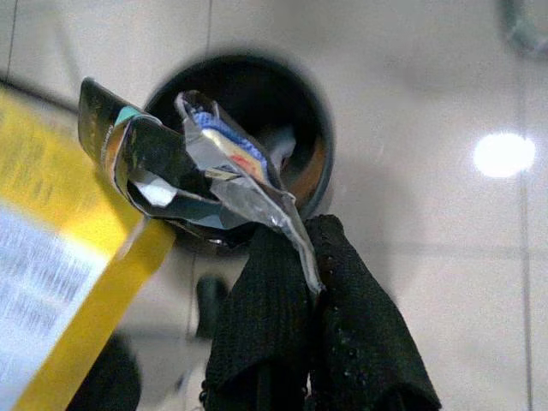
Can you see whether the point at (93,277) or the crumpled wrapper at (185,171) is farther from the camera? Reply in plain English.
Given the point at (93,277) and the crumpled wrapper at (185,171), the farther one from the lens is the point at (93,277).
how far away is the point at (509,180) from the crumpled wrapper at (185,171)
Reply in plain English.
The estimated distance from the point at (509,180) to the crumpled wrapper at (185,171) is 61.6 cm.
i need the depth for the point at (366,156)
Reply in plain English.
The camera depth at the point at (366,156) is 61.7 cm.
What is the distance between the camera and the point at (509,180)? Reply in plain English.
Relative to the camera, the point at (509,180) sits at a depth of 55.9 cm.
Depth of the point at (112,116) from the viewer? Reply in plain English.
From the viewpoint of this photo, the point at (112,116) is 10.3 cm away.
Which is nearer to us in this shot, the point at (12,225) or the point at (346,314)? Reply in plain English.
Of the point at (12,225) and the point at (346,314), the shallower in depth is the point at (346,314).
